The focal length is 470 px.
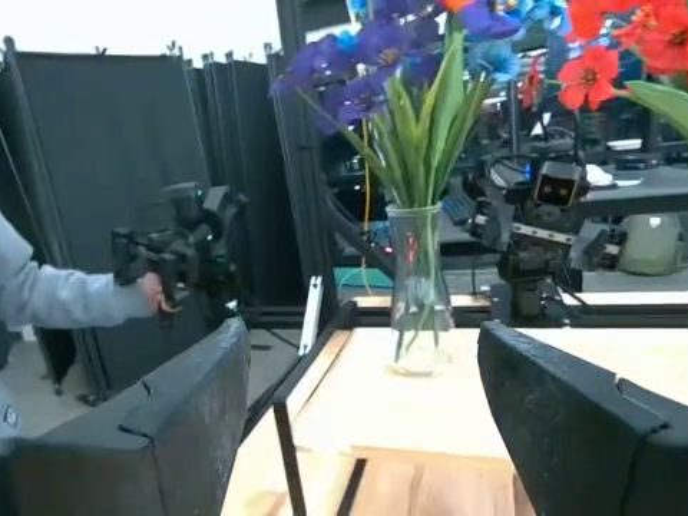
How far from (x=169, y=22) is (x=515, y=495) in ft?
9.100

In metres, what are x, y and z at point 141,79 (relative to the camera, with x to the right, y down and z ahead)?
(-1.031, -0.905, 2.312)

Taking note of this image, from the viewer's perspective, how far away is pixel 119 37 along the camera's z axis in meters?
2.319

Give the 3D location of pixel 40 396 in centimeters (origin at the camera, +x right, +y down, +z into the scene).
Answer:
(-177.0, 80.7, 262.9)

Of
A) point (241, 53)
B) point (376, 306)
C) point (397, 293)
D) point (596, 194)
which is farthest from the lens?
point (241, 53)

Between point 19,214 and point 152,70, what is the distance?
3.394 ft

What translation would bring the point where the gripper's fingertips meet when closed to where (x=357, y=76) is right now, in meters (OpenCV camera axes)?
(0.002, -0.136, 0.193)

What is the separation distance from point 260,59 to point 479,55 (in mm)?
2927

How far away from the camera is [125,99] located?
2.264 meters

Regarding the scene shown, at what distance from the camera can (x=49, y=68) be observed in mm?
2012

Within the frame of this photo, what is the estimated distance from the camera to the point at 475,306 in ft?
2.936

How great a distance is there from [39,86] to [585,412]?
98.07 inches

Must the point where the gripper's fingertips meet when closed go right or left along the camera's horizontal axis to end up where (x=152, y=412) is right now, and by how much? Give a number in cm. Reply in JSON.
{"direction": "left", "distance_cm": 3.3}

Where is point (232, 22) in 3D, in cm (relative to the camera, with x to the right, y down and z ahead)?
(-67.4, -142.4, 277.3)

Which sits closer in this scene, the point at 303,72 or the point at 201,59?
the point at 303,72

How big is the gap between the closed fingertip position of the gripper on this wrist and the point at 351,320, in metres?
0.814

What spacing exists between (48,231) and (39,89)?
63.7 centimetres

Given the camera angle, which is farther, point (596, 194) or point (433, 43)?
point (596, 194)

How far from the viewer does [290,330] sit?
3.068 ft

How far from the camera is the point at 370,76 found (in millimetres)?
290

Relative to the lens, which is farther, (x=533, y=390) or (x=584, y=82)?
(x=584, y=82)

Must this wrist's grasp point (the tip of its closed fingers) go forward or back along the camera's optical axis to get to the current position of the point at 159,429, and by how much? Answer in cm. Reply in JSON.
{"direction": "back", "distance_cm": 5.0}

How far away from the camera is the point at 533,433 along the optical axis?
84 millimetres

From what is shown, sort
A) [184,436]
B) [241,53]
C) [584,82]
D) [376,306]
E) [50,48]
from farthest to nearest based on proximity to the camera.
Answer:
[241,53] → [50,48] → [376,306] → [584,82] → [184,436]

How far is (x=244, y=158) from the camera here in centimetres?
277.9

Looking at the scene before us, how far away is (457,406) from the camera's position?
0.349 m

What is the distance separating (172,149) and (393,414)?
2.441 metres
